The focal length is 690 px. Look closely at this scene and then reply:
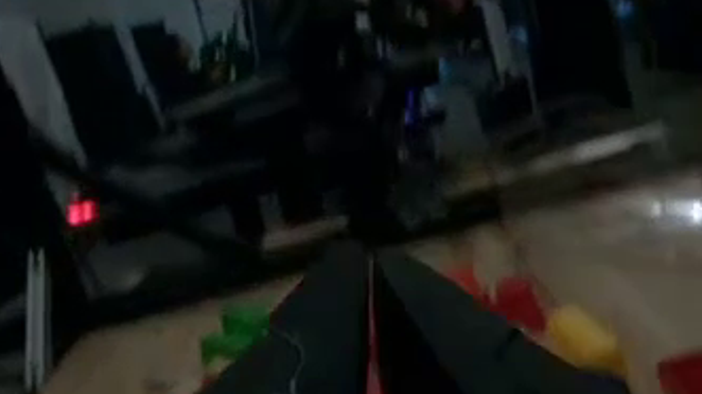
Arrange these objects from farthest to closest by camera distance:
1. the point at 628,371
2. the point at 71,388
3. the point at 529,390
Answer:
the point at 71,388
the point at 628,371
the point at 529,390

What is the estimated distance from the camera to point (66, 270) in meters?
0.77

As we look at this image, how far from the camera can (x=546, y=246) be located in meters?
0.63

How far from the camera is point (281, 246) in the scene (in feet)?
2.60

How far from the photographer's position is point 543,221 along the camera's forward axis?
67.9 cm

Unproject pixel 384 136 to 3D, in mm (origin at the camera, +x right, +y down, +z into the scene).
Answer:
(35, -66, 748)

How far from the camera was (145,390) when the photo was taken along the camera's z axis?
0.58 meters

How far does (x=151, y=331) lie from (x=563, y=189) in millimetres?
456

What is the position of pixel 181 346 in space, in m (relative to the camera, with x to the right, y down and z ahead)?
(-0.162, 0.141, 0.649)

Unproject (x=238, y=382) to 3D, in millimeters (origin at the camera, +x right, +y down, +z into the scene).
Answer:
(-11, 17, 64)

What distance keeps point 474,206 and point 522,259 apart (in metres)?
0.16

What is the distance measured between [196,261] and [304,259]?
148 millimetres

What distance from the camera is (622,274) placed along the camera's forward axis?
0.54 m

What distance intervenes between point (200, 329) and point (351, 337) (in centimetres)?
63.3

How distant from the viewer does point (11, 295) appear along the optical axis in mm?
783

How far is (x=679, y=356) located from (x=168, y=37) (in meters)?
3.18

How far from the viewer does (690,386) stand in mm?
387

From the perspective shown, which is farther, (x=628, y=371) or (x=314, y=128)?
(x=314, y=128)

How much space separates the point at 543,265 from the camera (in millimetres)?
590

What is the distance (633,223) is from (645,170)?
0.441 feet

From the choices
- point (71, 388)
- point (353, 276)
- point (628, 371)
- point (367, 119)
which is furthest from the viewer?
point (367, 119)

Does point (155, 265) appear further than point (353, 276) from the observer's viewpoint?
Yes

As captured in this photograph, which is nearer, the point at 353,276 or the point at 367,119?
the point at 353,276
